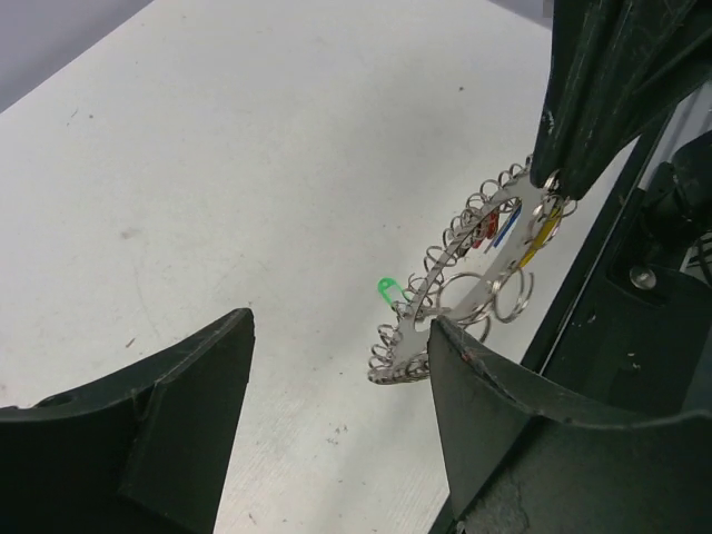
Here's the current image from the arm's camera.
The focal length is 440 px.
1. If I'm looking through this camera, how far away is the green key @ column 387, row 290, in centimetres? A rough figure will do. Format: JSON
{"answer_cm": 48}
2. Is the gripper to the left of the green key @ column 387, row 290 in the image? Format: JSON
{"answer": true}
